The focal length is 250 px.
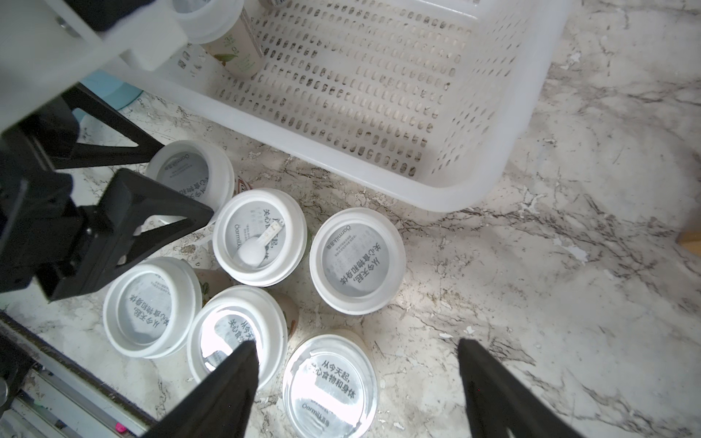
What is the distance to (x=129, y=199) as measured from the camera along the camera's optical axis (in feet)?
0.416

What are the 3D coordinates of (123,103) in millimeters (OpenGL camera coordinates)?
(-281, 130, -301)

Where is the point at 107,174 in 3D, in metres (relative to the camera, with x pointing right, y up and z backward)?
(-0.296, 0.048, -0.296)

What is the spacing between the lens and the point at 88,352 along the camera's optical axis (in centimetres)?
26.7

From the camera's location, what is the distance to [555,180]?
23.9 cm

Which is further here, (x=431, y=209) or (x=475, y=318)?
(x=475, y=318)

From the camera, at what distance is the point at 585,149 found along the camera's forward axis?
0.787ft

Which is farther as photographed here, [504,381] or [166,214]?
[166,214]

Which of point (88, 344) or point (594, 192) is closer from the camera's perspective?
point (594, 192)

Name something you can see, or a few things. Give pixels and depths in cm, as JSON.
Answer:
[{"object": "flat-lidded cup", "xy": [330, 386], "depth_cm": 17.7}, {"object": "white perforated basket", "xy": [493, 151], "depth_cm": 14.6}]

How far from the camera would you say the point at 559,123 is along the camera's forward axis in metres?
0.246

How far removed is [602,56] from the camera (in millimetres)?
252

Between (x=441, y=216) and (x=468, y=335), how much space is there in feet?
0.346

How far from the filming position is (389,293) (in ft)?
0.550

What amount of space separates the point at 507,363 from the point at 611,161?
20.4 cm

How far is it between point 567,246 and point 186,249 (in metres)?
0.383

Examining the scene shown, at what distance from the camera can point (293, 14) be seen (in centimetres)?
29.3

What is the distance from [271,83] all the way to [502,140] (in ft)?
0.818
